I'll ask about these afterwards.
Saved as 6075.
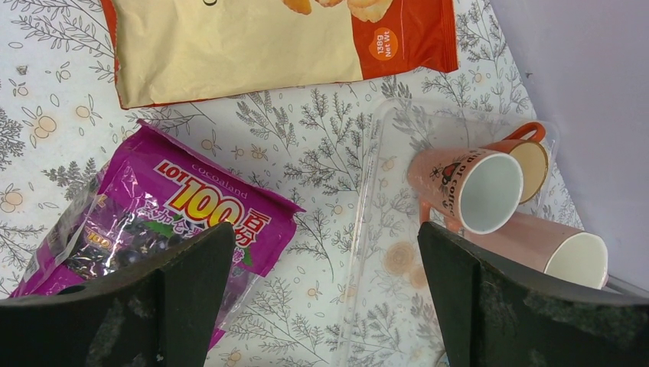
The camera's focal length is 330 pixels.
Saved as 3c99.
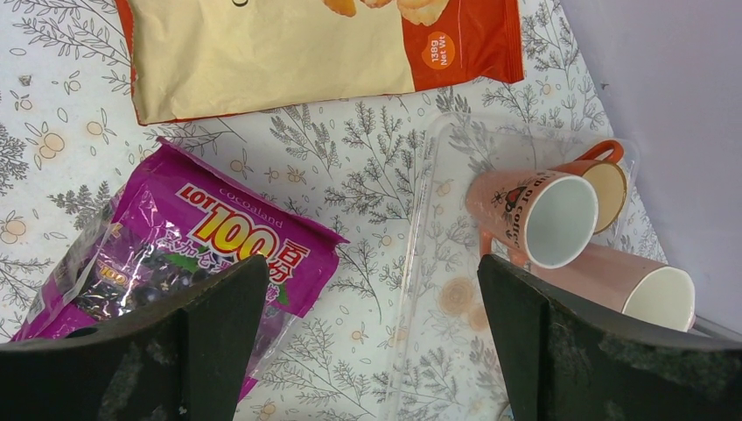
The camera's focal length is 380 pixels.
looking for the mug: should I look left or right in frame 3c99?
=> Right.
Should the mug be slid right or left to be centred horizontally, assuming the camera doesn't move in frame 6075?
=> Left.
